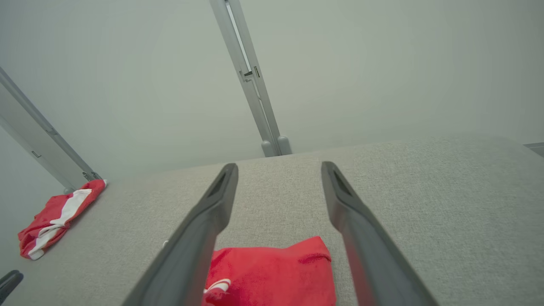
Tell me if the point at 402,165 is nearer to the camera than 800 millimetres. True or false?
true
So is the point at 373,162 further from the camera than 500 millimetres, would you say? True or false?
false
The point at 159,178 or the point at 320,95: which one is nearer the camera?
point at 159,178
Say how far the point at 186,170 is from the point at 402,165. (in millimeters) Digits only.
482
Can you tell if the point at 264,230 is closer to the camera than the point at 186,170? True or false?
true
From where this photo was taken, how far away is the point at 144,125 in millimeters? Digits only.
856
